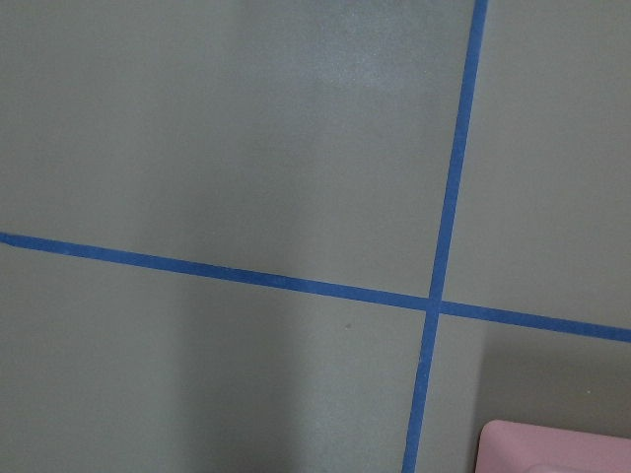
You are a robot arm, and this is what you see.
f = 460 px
What depth does the camera see pixel (563, 52) at? Roughly is fine. 35 centimetres
Locate a pink tray and estimate the distance from the camera (centimetres). (552, 448), 29 centimetres
Tell me the distance from the camera to pixel (18, 139). Roughly is fine. 36 centimetres
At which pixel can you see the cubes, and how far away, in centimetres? no cubes visible
